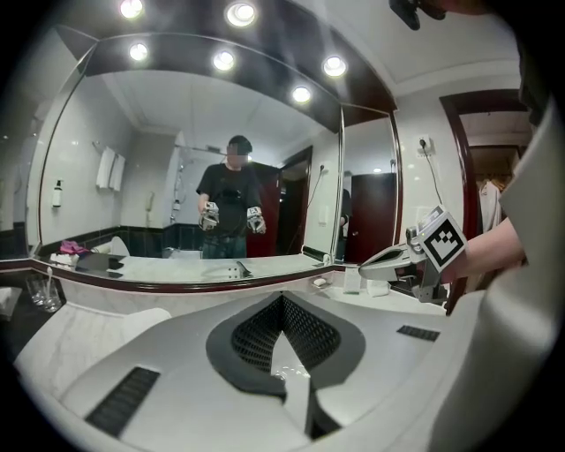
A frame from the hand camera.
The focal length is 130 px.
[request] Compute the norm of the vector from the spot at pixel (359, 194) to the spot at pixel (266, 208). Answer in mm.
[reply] 1425 mm
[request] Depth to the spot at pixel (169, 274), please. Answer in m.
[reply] 0.563 m
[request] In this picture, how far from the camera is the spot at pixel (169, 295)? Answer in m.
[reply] 0.302 m
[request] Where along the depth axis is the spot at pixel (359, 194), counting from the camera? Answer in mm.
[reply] 1819 mm
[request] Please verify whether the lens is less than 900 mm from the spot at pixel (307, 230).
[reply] no
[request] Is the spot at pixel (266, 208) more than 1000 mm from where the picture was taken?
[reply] yes
